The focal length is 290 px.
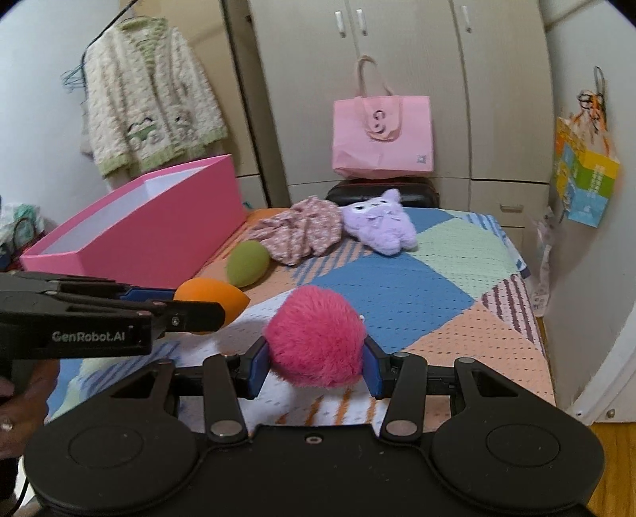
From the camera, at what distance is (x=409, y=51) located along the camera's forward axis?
729 millimetres

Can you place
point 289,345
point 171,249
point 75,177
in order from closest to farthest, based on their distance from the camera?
point 289,345 → point 171,249 → point 75,177

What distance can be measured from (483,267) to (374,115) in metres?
0.751

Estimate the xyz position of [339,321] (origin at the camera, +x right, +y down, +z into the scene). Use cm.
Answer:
(1.2, 2.1, 13.6)

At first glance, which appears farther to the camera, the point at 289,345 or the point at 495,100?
the point at 495,100

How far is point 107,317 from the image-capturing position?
105mm

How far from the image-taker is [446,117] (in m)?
0.826

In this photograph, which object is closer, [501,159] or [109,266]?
[109,266]

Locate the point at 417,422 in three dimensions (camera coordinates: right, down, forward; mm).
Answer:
(23, 33, 58)

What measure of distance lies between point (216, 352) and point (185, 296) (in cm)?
7.0

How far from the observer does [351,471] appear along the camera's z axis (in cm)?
4.5

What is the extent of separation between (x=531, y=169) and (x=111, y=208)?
4.069 feet

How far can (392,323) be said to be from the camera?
22.5 cm

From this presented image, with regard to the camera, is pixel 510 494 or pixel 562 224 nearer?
pixel 510 494

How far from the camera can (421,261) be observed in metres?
0.289

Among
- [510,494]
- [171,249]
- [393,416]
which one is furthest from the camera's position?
[171,249]

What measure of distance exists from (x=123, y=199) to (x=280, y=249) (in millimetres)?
336

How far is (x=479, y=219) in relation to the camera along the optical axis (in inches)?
13.95

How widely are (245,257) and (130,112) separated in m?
0.933

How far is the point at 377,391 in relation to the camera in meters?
0.099

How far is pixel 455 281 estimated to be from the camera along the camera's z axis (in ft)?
0.836

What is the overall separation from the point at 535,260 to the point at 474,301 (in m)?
0.970

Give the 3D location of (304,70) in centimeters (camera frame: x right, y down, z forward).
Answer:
(-3.1, -72.7, 86.3)
